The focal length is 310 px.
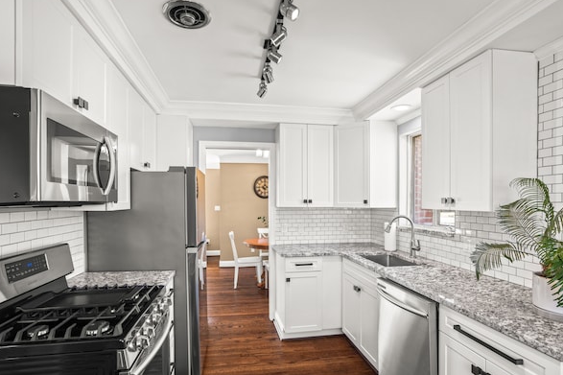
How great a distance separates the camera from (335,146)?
145 inches

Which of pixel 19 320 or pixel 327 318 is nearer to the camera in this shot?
pixel 19 320

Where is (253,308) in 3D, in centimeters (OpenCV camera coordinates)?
(-38, 164, 411)

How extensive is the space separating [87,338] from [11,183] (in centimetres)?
64

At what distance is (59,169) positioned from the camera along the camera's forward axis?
1198mm

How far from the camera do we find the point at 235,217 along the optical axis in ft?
22.5

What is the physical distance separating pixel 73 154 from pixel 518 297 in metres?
2.39

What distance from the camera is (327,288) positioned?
325 centimetres

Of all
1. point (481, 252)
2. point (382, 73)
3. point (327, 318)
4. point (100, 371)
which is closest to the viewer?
point (100, 371)

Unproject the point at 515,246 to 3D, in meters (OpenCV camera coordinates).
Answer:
(1.53, 0.38, 2.01)

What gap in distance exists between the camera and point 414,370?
1.95 m

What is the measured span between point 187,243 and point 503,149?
2312 millimetres

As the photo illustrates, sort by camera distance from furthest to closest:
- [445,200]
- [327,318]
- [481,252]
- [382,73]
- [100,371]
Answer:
[327,318] → [382,73] → [445,200] → [481,252] → [100,371]

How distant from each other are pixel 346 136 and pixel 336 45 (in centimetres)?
158

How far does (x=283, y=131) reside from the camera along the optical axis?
3.59 meters

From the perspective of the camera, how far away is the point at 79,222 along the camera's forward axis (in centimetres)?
225

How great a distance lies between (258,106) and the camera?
3448mm

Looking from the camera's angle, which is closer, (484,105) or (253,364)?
(484,105)

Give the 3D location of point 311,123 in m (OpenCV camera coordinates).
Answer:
(0.35, -0.76, 3.65)

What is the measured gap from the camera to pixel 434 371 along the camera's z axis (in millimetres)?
1788

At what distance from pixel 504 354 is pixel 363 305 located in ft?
4.97

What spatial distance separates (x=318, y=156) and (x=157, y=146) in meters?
1.83

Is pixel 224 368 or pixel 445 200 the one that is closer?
pixel 445 200
